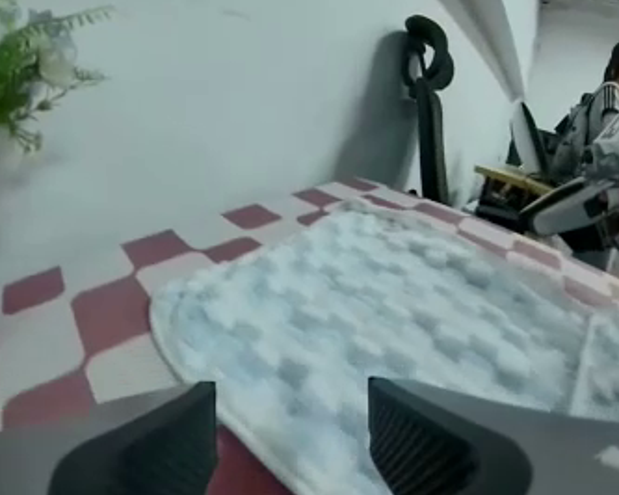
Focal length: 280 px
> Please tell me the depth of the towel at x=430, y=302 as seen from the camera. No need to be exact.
252 mm.
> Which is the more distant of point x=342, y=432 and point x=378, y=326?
Point x=378, y=326.
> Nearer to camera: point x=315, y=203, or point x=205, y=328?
Point x=205, y=328.
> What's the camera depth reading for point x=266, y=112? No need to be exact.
442 mm.
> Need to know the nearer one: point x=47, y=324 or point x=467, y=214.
Point x=47, y=324.
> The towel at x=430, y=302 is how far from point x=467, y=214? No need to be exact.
322 mm.
